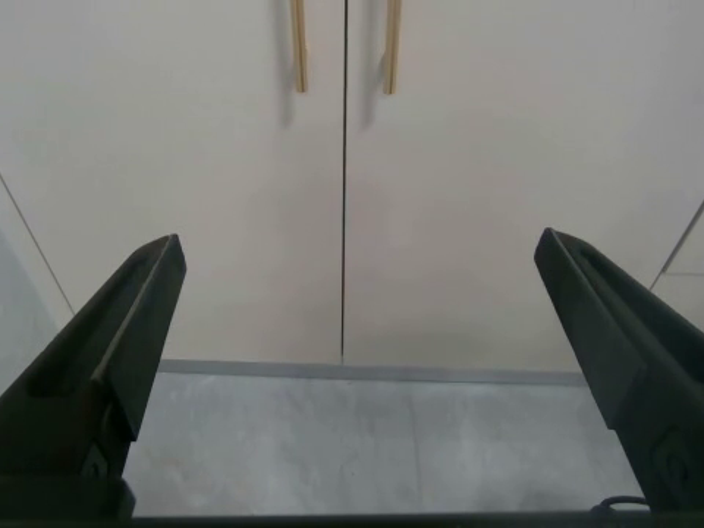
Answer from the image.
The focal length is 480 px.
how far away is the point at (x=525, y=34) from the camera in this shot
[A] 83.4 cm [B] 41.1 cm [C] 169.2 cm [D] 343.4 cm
[B]
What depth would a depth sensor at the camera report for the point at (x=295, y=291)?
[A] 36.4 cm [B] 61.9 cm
[B]
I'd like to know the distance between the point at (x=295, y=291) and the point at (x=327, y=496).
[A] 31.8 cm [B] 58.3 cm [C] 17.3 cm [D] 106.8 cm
[A]
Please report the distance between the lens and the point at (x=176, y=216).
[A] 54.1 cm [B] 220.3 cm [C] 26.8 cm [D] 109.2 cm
[A]
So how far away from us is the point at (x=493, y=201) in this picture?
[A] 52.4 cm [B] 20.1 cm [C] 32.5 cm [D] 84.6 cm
[A]
